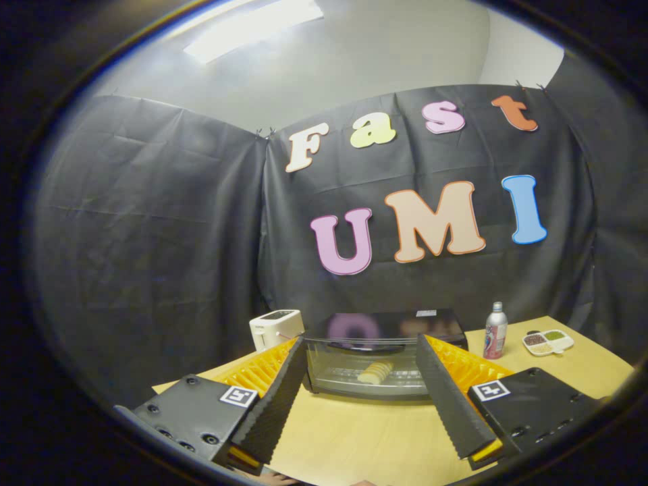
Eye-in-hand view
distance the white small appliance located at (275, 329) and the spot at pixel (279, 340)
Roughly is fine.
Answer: around 4 cm
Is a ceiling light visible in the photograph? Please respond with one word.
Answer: Yes
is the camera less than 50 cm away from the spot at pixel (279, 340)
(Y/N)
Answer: N
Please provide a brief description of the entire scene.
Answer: A gripper with two dark, ridged fingers and yellow inner parts faces a light wooden table, on which several objects are arranged. Dark fabric hangs behind the table and carries large decorative lettering. A bright ceiling light is visible above.
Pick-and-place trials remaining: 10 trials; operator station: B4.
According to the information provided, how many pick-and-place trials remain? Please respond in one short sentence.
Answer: There are 10 trials remaining.
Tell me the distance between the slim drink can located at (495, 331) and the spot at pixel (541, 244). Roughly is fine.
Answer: around 47 cm
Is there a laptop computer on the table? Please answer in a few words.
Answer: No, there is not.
